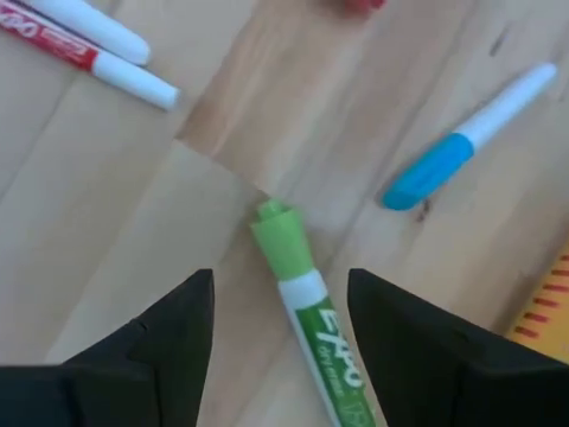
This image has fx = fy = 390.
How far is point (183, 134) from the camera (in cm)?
14.9
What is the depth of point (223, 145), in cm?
15.0
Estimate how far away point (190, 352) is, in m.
0.078
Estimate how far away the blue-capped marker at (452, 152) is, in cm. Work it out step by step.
Physical size ≈ 9.2 cm
Opposite edges: (386, 208), (555, 67)
Size in pixels = √((555 - 386)² + (208 - 67)²) = 220 px
Depth = focal length × physical size / size in pixels = 390 × 9.2 / 220 = 16.3 cm
